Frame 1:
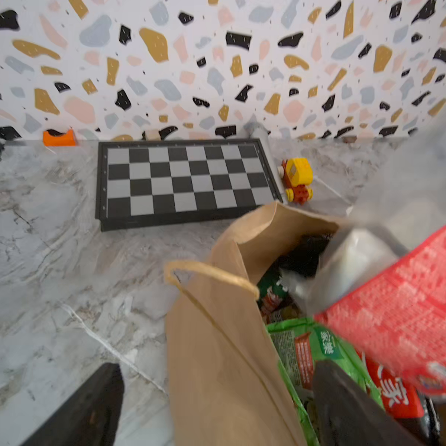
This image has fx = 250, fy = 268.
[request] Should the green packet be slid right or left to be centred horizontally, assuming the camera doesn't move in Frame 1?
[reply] left
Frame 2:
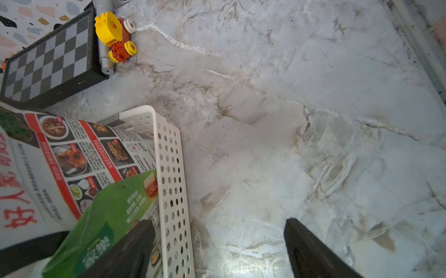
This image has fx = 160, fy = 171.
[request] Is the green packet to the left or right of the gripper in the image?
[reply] left
